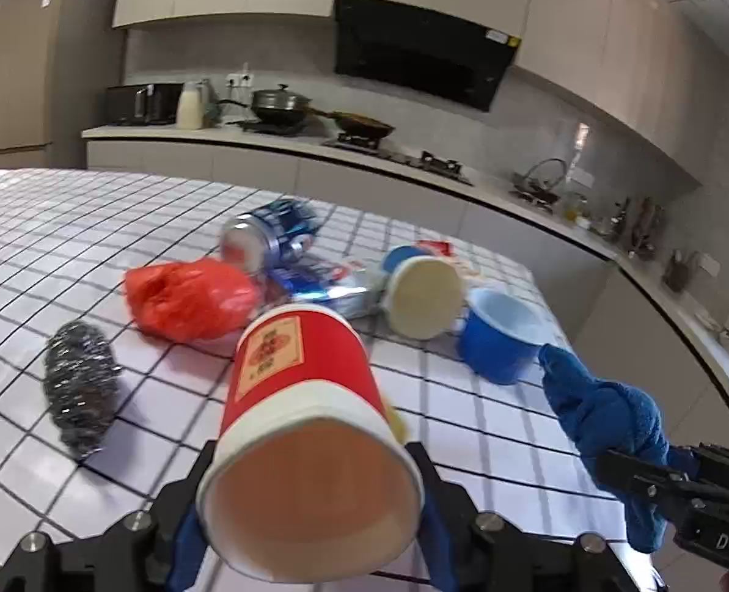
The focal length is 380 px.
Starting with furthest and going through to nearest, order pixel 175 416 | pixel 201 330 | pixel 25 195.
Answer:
pixel 25 195 → pixel 201 330 → pixel 175 416

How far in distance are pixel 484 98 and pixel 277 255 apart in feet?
6.290

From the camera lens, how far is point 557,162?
1870 millimetres

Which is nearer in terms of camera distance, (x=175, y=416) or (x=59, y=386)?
(x=59, y=386)

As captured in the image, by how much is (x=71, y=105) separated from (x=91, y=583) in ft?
7.778

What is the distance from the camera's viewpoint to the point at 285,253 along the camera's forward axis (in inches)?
12.87

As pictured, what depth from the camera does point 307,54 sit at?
1.784 m

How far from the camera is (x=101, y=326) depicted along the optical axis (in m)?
0.230

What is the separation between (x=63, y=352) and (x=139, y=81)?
8.544 ft

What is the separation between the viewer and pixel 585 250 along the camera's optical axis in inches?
63.72

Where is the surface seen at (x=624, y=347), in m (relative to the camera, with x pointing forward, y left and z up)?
(1.407, -1.211, -0.177)

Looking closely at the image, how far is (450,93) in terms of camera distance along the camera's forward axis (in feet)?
5.829

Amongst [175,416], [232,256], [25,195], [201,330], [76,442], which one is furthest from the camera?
[25,195]

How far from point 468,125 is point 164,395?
212.7cm

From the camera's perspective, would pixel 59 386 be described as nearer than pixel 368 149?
Yes

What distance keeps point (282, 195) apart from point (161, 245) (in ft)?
0.914

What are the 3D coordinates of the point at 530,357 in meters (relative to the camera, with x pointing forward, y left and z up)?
(0.282, -0.137, -0.045)

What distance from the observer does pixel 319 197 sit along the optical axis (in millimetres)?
1660

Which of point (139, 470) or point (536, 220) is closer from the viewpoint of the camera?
point (139, 470)

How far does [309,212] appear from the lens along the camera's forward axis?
378 millimetres

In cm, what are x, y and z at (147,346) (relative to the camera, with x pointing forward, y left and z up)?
(22.7, 15.0, -3.1)

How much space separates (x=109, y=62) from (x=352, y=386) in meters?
2.642

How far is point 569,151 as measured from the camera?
1877 millimetres
